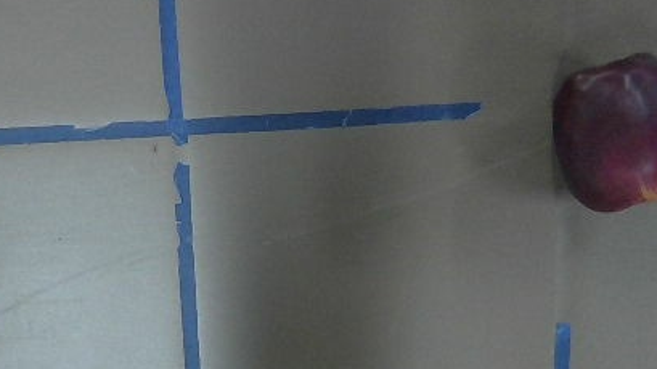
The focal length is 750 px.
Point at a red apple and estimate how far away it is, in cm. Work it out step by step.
Location: (630, 127)
Opposite edges: (608, 64), (649, 201)
Apparent span = sqrt((649 - 608)^2 + (201 - 64)^2) = 143 px
True span ≈ 8.0 cm
Distance from the camera = focal length * true span / apparent span = 750 * 8.0 / 143 = 42.0 cm
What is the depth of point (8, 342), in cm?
48.5
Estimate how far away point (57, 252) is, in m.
0.472
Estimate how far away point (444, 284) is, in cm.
47.6
